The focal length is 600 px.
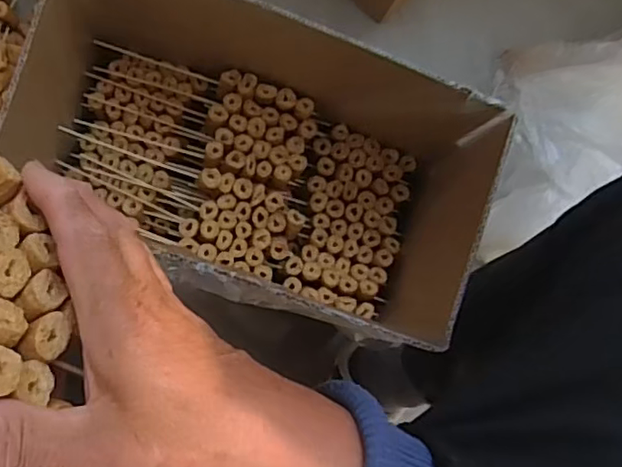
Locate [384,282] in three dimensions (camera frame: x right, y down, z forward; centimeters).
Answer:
(7.0, 5.1, 63.2)

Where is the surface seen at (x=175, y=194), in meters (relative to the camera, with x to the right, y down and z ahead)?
(-0.141, -0.040, 0.602)

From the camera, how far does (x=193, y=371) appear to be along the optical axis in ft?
0.658

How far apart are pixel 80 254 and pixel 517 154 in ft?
2.131

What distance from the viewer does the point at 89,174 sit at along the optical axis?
58.6 cm

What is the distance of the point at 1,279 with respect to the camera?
8.12 inches

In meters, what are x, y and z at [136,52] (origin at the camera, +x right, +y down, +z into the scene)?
(-0.182, -0.186, 0.605)

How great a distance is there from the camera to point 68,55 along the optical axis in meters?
0.527

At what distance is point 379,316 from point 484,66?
0.425 m

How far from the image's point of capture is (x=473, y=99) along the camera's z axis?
50.0 cm

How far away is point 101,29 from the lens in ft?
1.897

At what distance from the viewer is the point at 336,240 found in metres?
0.630

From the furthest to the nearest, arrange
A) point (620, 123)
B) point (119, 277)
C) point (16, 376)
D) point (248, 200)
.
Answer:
1. point (620, 123)
2. point (248, 200)
3. point (119, 277)
4. point (16, 376)

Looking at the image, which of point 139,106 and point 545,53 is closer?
point 139,106

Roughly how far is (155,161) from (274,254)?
15.4 centimetres

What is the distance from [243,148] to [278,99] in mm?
60

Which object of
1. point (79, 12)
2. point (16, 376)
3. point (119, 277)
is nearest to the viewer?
point (16, 376)

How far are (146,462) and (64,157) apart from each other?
0.481m

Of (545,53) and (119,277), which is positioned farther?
(545,53)

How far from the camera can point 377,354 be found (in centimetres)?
64.1

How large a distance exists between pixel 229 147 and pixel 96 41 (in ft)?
0.565

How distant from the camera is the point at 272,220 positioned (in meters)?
0.596

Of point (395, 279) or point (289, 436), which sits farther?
point (395, 279)
